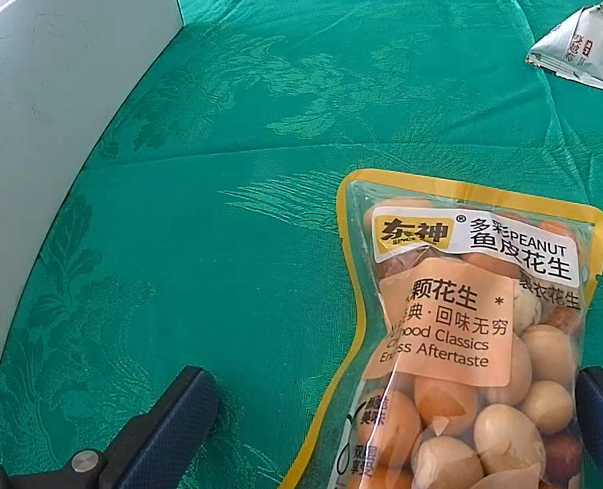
<question>How far is the green brocade bedspread at pixel 317,92 from me, looking through this camera (cm)?</question>
<answer>The distance from the camera to the green brocade bedspread at pixel 317,92 is 20 cm.</answer>
<question>Identify the one closer to the camera: the surface at 301,20 or the surface at 191,153.</question>
<answer>Comparing how far the surface at 301,20 and the surface at 191,153 are from the camera, the nearer is the surface at 191,153.</answer>
<question>Estimate, in the real 3D scene, the distance from the surface at 35,200 to the green brocade bedspread at pixel 317,92. Measure in cm.</question>
<answer>In the real scene, the surface at 35,200 and the green brocade bedspread at pixel 317,92 are separated by 15 cm, point to point.</answer>
<question>The surface at 591,480 vs the surface at 315,2: is the first one farther from the camera? Write 1 for yes and 0 for no.</question>
<answer>0</answer>
<question>Need to know the nearer one: the surface at 420,271 or the surface at 460,106.</question>
<answer>For the surface at 420,271 versus the surface at 460,106, closer to the camera is the surface at 420,271.</answer>
